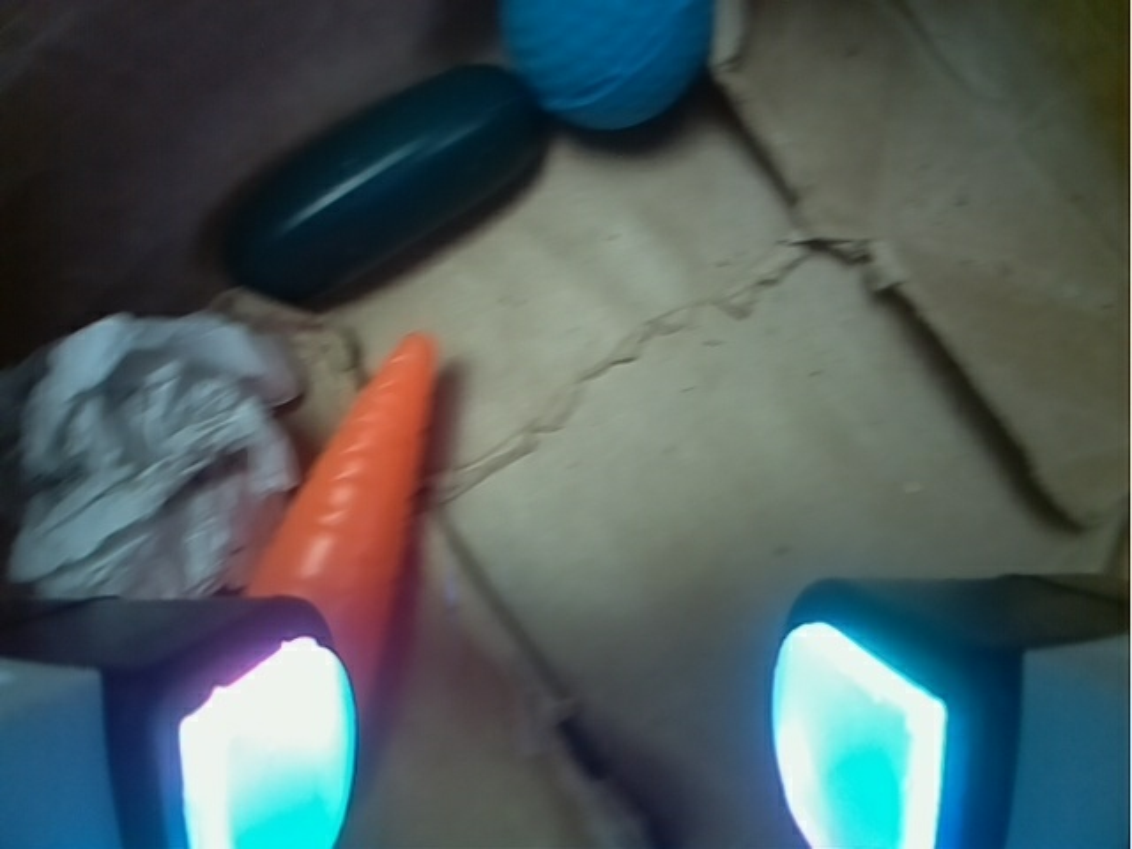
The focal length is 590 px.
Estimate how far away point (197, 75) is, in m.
0.100
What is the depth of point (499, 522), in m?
0.118
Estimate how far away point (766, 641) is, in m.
0.112
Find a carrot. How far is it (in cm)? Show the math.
Pixel: (336, 552)
Endpoints: (294, 501), (406, 525)
Apparent span = √((406 - 294)² + (525 - 501)²) = 115 px
Physical span ≈ 2.0 cm
Depth = focal length · physical span / apparent span = 590 · 2.0 / 115 = 10.3 cm
